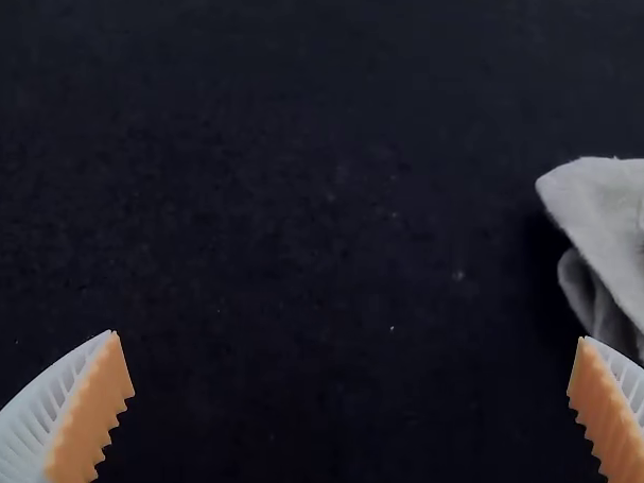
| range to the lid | no lid visible |
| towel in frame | yep |
